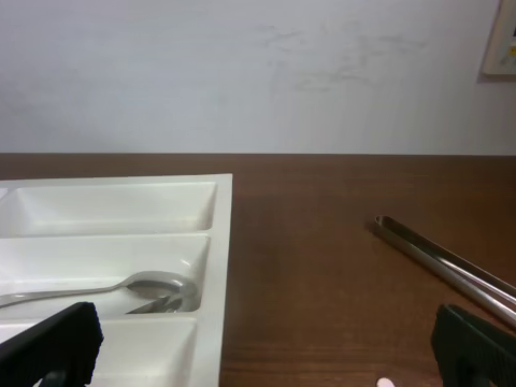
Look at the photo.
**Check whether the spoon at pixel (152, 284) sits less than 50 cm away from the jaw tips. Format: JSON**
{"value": true}

